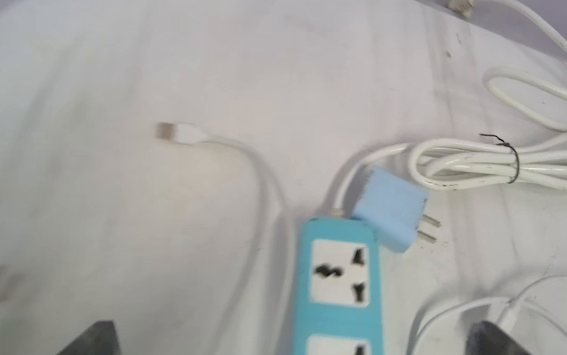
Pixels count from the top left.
How far back from the lens is the power strip located at (339, 320), in cm? Digits only.

22

Who's farther from the camera here, the spot at (252, 132) or the spot at (534, 326)?

spot at (252, 132)

What's the depth to the spot at (203, 78), in cm? Digits only.

33

depth check: the spot at (344, 9) beyond the spot at (360, 181)? Write 1 for yes and 0 for no.

1

How far into the scene is the spot at (370, 120), counting from the camera, in cm? Digits only.

31

depth from camera for the spot at (119, 159)
Report lengths in cm. Digits only.

29

What's the distance between the power strip located at (339, 320) and the spot at (360, 181), in cm? Digits only.

11

